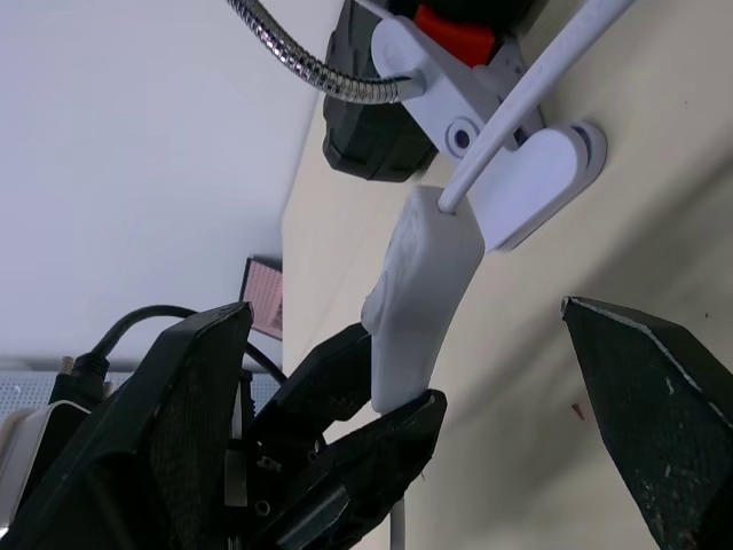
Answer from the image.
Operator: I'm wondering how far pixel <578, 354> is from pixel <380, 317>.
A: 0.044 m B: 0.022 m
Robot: A
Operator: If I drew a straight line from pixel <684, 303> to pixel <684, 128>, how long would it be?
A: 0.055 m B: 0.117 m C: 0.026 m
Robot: A
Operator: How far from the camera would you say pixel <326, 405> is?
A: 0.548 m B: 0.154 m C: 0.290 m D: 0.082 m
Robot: B
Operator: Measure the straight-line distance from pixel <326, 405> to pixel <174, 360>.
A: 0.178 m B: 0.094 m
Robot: B
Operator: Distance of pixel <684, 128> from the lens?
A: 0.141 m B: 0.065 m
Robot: A
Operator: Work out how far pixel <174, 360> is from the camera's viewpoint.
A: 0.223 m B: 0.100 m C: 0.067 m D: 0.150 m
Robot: C
